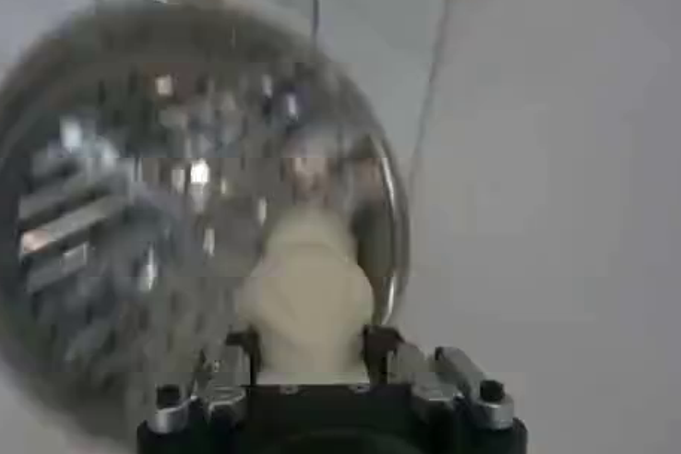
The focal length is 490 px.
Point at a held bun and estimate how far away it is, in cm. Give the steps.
Location: (306, 301)
Edges: (242, 295), (373, 295)
Apparent span = 373 − 242 = 131 px
Real span ≈ 5.7 cm
Distance = focal length × real span / apparent span = 490 × 5.7 / 131 = 21.3 cm
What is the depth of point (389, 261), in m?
0.366
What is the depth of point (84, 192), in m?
0.340
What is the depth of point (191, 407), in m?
0.123
